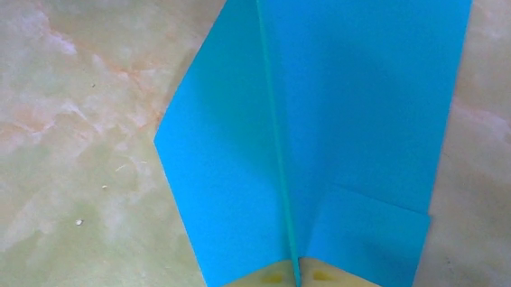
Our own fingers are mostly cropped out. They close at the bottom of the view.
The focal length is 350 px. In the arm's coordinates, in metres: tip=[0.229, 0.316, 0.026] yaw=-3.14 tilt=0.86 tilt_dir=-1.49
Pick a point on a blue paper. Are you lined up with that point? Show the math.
Blue paper: at (300, 136)
Going straight down, the gripper lands at: (302, 279)
Error right in the image ≈ 0.001 m
Error up in the image ≈ 0.045 m
Image right, in the arm's axes = (cos(yaw), sin(yaw)) = (cos(-3.14), sin(-3.14)) = (-1.000, -0.002)
Image up, in the arm's axes = (-sin(yaw), cos(yaw)) = (0.002, -1.000)
Move = error right * image right + error up * image up = 0.001 * (-1.000, -0.002) + 0.045 * (0.002, -1.000) = (-0.001, -0.045) m
Goal = tip + move = (0.229, 0.316) + (-0.001, -0.045) = (0.228, 0.271) m
Length of the move = sqrt((-0.001)^2 + (-0.045)^2) = 0.045 m
Lined up (within 0.02 m)? 0.045 >= 0.02, so no
